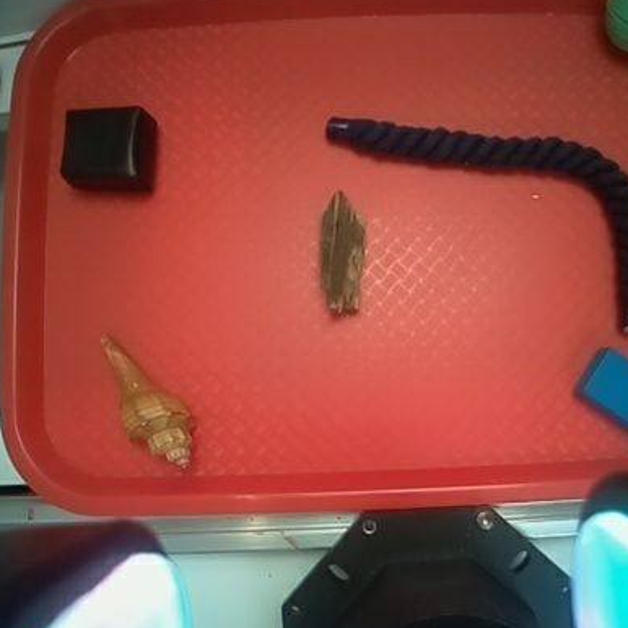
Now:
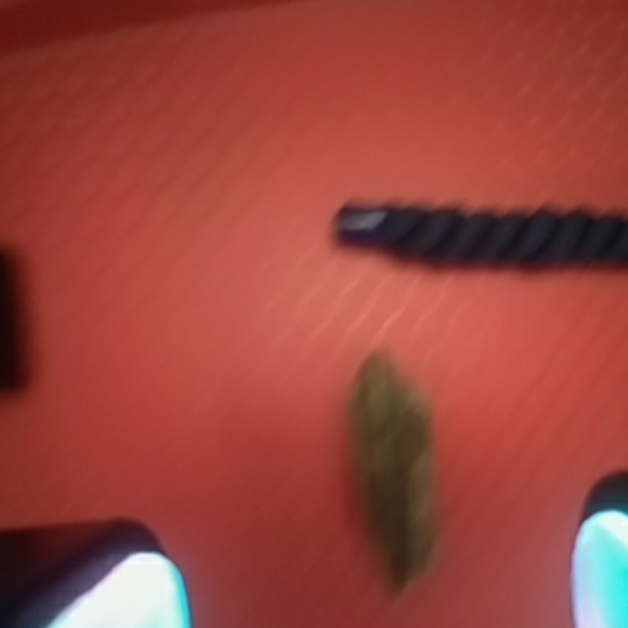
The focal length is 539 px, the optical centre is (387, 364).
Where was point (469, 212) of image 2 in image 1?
[398, 125]
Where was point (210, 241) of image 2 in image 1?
[263, 128]
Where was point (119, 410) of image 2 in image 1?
[199, 206]
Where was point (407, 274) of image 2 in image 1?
[364, 158]
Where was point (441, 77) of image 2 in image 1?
[399, 61]
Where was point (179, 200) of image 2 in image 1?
[251, 107]
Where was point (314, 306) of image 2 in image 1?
[311, 167]
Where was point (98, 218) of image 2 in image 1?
[209, 111]
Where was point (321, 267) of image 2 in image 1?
[318, 148]
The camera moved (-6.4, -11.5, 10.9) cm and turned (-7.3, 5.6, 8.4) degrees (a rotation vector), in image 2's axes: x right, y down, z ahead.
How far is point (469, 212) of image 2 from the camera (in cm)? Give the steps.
In image 1: (398, 125)
Lens distortion: small
Corrected for the turn = (398, 125) rotated by (7.3, -5.6, -8.4) degrees = (301, 41)
Shift in y = 41 - 212 = -171 px
Pixels from centre = 41 - 364 = -323 px
Depth = (focal length * move down - pixels from centre * move ahead) / shift = (539 * (-11.5) - (-323) * 10.9) / (-171) = (-6198.5 - (-3520.7)) / (-171) = -2677.8 / (-171) = 15.7 cm
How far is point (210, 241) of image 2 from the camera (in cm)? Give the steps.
In image 1: (263, 128)
Lens distortion: small
Corrected for the turn = (263, 128) rotated by (7.3, -5.6, -8.4) degrees = (153, 59)
Shift in y = 59 - 241 = -182 px
Pixels from centre = 59 - 364 = -305 px
Depth = (focal length * move down - pixels from centre * move ahead) / shift = (539 * (-11.5) - (-305) * 10.9) / (-182) = (-6198.5 - (-3324.5)) / (-182) = -2874 / (-182) = 15.8 cm
